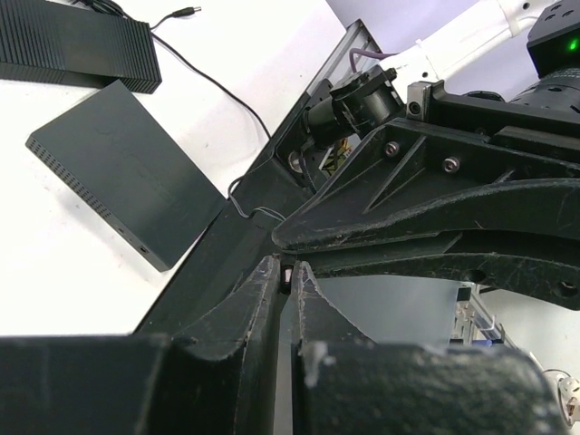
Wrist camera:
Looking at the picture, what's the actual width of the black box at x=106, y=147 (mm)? 99
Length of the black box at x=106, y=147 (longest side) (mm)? 155
